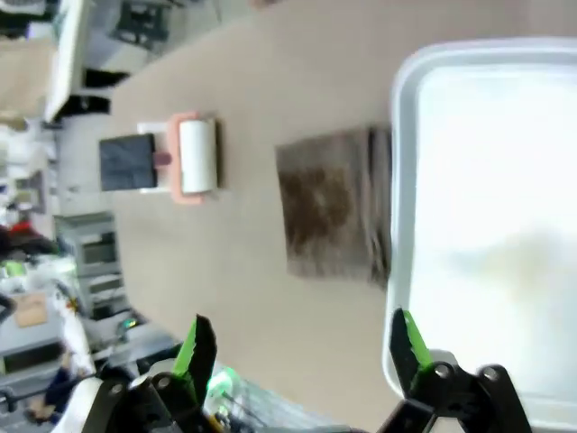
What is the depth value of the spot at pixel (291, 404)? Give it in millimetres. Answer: 466 millimetres
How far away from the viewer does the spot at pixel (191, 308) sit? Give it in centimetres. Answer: 60.6 centimetres
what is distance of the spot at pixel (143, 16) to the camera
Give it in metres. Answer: 1.952 metres
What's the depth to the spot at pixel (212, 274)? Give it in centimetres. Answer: 53.9 centimetres
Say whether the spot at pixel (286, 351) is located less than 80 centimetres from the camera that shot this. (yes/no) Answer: yes
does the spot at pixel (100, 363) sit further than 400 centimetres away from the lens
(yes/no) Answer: no
